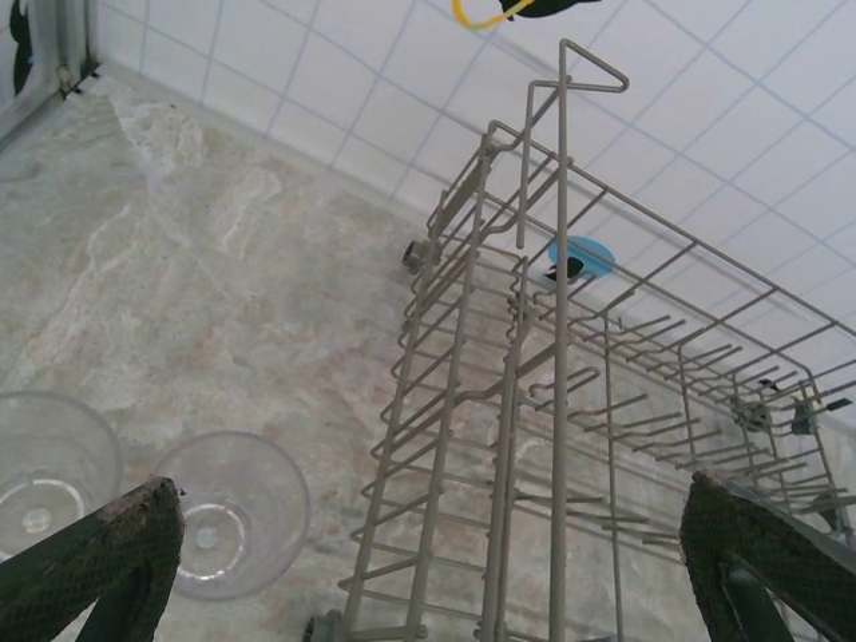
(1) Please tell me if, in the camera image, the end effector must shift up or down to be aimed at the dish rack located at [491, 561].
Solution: Down, in its own frame.
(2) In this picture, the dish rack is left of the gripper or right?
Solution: I'd say right.
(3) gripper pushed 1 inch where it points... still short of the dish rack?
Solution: Yes
